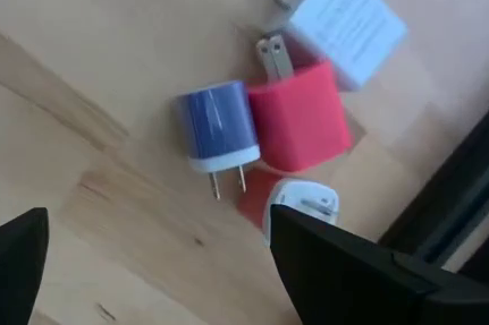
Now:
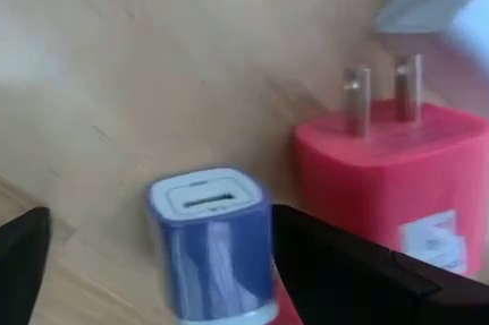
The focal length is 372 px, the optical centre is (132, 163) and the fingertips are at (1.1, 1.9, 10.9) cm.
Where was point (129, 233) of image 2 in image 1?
[164, 132]
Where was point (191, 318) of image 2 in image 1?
[204, 157]
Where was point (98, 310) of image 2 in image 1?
[145, 194]
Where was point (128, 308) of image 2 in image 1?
[166, 192]
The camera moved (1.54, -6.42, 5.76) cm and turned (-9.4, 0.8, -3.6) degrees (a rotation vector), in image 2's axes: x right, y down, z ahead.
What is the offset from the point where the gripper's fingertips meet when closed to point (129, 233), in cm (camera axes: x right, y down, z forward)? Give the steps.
Same point in image 1: (164, 132)
Lens distortion: small
With the camera's turn undone = (164, 132) rotated by (9.4, -0.8, 3.6) degrees = (163, 71)
Disparity in y = 71 - 233 = -162 px
Pixels from centre = 71 - 163 = -92 px
Depth = (focal length * move down - pixels from centre * move ahead) / disparity = (372 * (-6.42) - (-92) * 5.76) / (-162) = (-2388.24 - (-529.92)) / (-162) = -1858.32 / (-162) = 11.5 cm
Right of the camera = (x - centre x) * depth / focal length = (129 - 132) * 11.5 / 372 = -0.1 cm
Down from the camera = (y - centre y) * depth / focal length = (233 - 163) * 11.5 / 372 = 2.2 cm
From the fingertips = (right, down, depth) - fingertips = (-0.1, 2.2, 11.5) - (1.1, 1.9, 10.9) = (-1.2, 0.3, 0.6) cm
If I closed now, would that point be between the fingertips? yes
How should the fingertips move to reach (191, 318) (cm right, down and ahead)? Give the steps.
Same point in image 1: (204, 157)
Lens distortion: small
With the camera's turn undone = (204, 157) rotated by (9.4, -0.8, 3.6) degrees = (202, 100)
Disparity in y = 100 - 318 = -218 px
Pixels from centre = 100 - 163 = -63 px
Depth = (focal length * move down - pixels from centre * move ahead) / disparity = (372 * (-6.42) - (-63) * 5.76) / (-218) = (-2388.24 - (-362.88)) / (-218) = -2025.36 / (-218) = 9.3 cm
Right of the camera = (x - centre x) * depth / focal length = (191 - 132) * 9.3 / 372 = 1.5 cm
Down from the camera = (y - centre y) * depth / focal length = (318 - 163) * 9.3 / 372 = 3.9 cm
From the fingertips = (right, down, depth) - fingertips = (1.5, 3.9, 9.3) - (1.1, 1.9, 10.9) = (0.4, 2.0, -1.6) cm
If I closed now, would that point be between the fingertips? maybe
